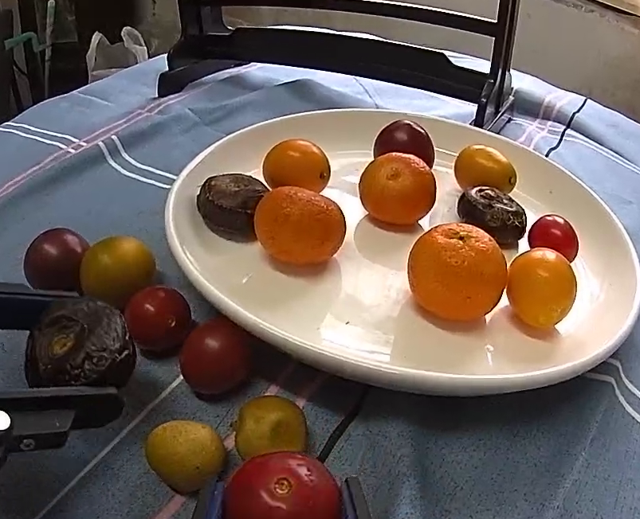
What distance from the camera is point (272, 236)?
23.4 centimetres

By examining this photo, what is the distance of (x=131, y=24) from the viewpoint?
150.9 centimetres

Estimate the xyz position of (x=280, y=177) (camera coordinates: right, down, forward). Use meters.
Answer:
(-0.022, -0.047, 0.280)

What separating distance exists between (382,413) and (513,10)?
0.36 m

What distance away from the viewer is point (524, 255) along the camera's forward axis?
22.0 cm

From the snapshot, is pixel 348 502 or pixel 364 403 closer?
pixel 348 502

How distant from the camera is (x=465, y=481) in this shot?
162 mm

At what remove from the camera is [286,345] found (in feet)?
0.56

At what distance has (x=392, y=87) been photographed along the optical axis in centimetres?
51.9

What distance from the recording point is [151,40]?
152.6 centimetres

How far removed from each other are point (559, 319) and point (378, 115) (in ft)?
0.70

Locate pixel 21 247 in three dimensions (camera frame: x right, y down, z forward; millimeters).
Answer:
(-194, -17, 282)

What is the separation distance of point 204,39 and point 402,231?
1.338 ft

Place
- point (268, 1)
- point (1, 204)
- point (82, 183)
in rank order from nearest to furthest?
point (1, 204)
point (82, 183)
point (268, 1)

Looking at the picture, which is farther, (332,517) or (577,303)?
(577,303)

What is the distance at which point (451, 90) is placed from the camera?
0.43 m

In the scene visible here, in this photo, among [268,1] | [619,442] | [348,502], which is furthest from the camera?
[268,1]

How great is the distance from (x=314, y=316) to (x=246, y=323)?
0.05 metres

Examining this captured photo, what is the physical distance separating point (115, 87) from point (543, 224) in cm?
48.9

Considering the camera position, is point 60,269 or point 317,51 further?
point 317,51

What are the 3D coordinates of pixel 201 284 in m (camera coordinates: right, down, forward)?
(-0.047, 0.009, 0.191)

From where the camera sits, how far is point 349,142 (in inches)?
13.81

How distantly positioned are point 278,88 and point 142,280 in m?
0.32
